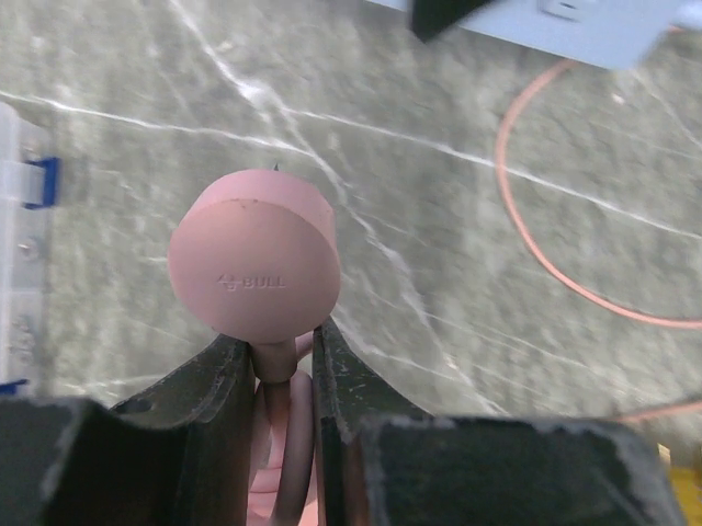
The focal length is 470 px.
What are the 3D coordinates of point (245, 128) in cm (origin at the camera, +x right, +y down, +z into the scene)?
(-5.8, -7.3, 25.5)

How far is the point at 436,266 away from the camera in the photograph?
0.239 metres

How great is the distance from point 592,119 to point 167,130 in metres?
0.220

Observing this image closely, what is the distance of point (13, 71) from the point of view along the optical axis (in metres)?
0.274

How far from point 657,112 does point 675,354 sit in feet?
0.367

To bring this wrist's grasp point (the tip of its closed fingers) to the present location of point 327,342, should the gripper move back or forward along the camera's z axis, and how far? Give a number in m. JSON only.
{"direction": "back", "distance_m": 0.035}

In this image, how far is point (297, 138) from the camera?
0.823 feet

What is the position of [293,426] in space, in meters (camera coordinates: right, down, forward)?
(-0.014, 0.040, 0.115)

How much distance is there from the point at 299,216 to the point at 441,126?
177 millimetres

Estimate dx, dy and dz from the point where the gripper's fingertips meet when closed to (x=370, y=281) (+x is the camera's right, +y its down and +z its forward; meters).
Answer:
(0.029, -0.009, 0.094)

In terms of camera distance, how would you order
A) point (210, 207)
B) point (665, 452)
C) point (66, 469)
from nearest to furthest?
point (66, 469) → point (210, 207) → point (665, 452)

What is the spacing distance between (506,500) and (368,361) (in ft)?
0.690

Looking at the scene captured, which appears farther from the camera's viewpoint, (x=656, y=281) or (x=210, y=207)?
(x=656, y=281)

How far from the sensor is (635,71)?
23.4 cm

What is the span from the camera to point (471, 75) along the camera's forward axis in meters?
0.243

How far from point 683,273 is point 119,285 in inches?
11.15

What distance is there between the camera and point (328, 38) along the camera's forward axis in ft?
0.829

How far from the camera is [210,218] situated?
8.4 centimetres

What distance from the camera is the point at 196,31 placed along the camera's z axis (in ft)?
0.859

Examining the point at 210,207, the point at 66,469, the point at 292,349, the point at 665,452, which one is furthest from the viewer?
the point at 665,452

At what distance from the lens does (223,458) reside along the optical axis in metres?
0.065

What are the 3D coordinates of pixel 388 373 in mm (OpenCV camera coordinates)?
(18, 55, 238)

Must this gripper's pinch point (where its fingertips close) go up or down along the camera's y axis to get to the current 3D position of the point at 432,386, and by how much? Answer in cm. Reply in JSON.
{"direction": "down", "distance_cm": 4.2}

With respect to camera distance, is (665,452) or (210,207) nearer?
(210,207)

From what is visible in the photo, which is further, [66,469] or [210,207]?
[210,207]

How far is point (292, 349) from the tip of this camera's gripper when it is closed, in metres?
0.036

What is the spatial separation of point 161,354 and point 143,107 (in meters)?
0.141
